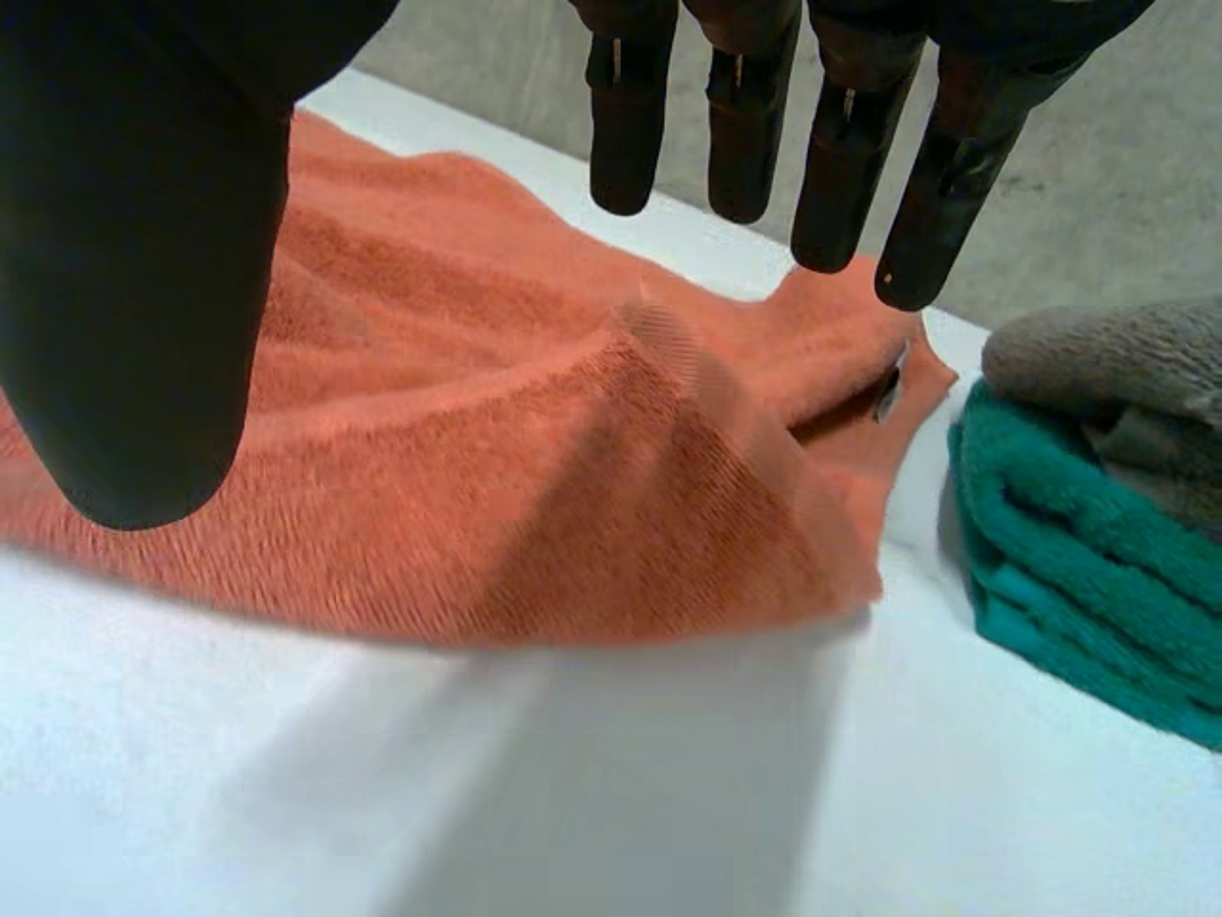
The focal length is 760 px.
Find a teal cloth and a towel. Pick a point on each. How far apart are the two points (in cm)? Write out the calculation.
Teal cloth: pixel (1093, 583), depth ≈ 24.0 cm
Towel: pixel (537, 501), depth ≈ 20.8 cm
Difference across the image ≈ 17.8 cm
Depth difference = 24.0 − 20.8 = 3.2 cm
Distance = √(difference across the image² + depth difference²) = √(17.8² + 3.2²) = 18.1 cm
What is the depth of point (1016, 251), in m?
0.577
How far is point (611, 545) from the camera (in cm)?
21.0
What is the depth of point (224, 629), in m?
0.179
